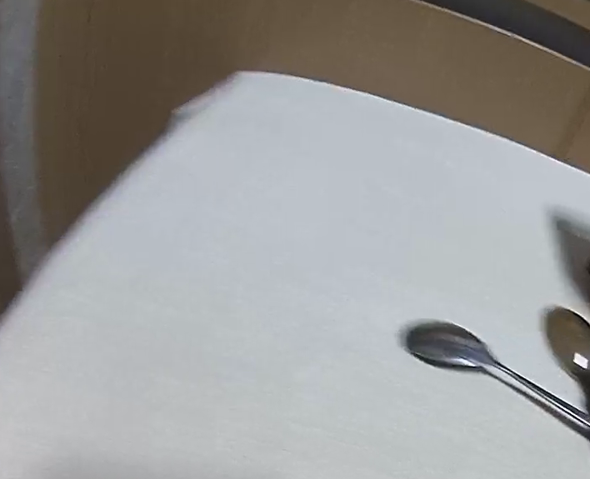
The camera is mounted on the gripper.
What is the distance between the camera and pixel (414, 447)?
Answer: About 157 mm from the camera.
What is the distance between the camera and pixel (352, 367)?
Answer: About 182 mm from the camera.
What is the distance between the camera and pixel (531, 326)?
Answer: About 216 mm from the camera.
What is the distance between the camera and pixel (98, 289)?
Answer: About 198 mm from the camera.
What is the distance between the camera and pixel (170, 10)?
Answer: About 403 mm from the camera.
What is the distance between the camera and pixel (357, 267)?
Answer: About 229 mm from the camera.
